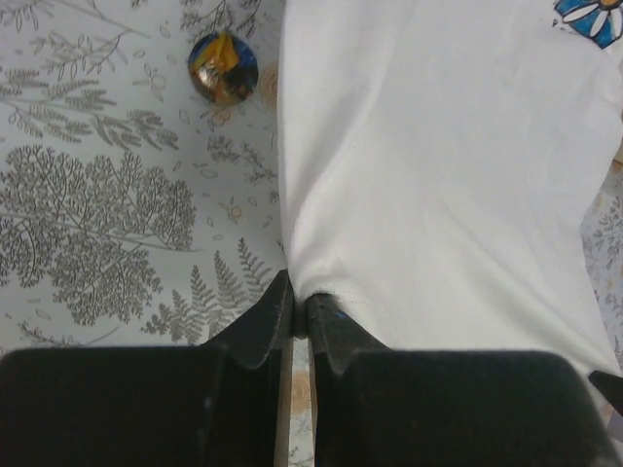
Tell me if the point at (x=30, y=294) is nearer to the camera than 0.3 m. Yes or no?
=> Yes.
How far from the camera would you say the point at (x=483, y=330) is (m)? Reply in plain English.
=> I'd say 0.36 m.
How much is the distance from the point at (x=522, y=53) to the point at (x=483, y=330) (m)? Reply in plain English.
=> Just about 0.26 m.
